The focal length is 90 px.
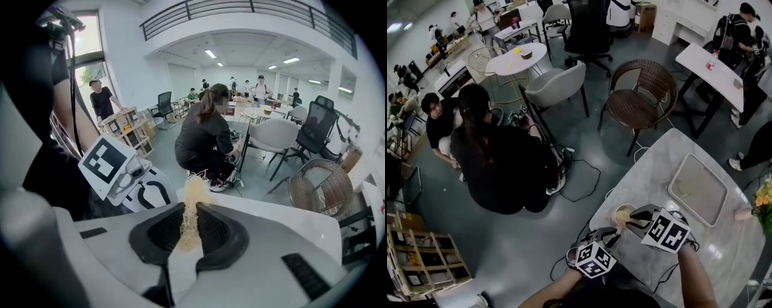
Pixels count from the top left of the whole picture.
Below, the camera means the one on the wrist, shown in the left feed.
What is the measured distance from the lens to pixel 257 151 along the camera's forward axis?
4.334 feet

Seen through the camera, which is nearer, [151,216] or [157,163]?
[151,216]

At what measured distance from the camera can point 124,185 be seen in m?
0.12

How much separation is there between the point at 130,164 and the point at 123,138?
56.69 inches

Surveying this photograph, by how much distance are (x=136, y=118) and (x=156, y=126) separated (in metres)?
1.30

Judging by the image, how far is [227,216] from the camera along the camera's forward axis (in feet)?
0.22

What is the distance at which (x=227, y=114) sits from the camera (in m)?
2.36

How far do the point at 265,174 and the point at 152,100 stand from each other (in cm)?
348.4

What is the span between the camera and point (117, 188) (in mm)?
119

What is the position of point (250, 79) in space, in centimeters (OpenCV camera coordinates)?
(279.9, -377.1, 319.6)

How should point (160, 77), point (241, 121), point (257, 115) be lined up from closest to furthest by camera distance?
point (257, 115)
point (241, 121)
point (160, 77)

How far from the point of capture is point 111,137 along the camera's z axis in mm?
111

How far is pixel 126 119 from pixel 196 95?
3.85 meters

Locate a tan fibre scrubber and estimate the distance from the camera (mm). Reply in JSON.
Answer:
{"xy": [192, 196], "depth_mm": 105}

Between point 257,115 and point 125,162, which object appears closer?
point 125,162

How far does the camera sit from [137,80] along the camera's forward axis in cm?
189.5

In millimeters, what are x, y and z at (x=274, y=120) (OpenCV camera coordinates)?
(589, -263, 501)

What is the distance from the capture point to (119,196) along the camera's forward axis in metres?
0.12
